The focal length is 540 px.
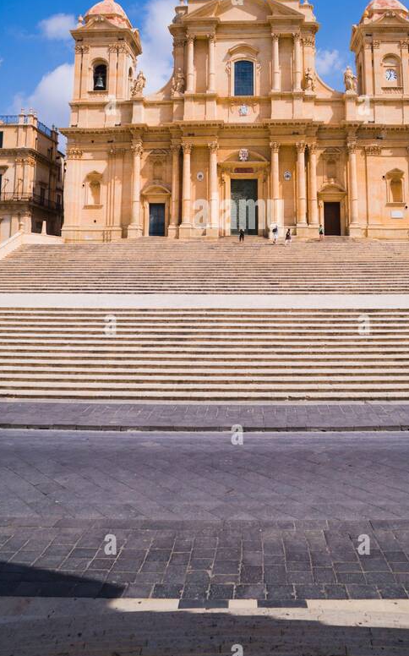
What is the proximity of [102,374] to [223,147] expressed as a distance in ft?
73.3

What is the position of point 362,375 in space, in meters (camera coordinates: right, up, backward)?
(3.48, -1.00, -11.91)

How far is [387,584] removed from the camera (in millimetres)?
4343

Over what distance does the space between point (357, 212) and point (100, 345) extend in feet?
71.0

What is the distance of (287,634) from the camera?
10.7 feet

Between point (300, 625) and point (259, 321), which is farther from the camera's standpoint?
point (259, 321)

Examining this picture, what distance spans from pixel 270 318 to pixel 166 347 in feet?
9.84

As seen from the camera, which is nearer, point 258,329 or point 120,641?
point 120,641

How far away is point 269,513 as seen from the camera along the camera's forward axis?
226 inches

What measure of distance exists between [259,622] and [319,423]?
232 inches

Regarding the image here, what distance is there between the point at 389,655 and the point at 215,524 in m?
2.83

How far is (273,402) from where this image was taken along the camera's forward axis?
36.3 feet

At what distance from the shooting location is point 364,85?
103ft

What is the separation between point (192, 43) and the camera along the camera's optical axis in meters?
30.7

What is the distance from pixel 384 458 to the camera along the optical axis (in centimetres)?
748

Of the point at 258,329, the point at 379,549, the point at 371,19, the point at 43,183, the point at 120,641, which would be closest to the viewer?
the point at 120,641

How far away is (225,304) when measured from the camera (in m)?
16.0

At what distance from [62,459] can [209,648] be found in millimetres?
5199

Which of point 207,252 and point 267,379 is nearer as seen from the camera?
point 267,379

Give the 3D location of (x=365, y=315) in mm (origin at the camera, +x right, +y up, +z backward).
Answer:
(4329, 368, -14293)

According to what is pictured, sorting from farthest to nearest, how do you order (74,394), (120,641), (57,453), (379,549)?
1. (74,394)
2. (57,453)
3. (379,549)
4. (120,641)

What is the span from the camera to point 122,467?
745 cm

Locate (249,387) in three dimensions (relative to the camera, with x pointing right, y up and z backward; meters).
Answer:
(0.98, -1.21, -11.68)
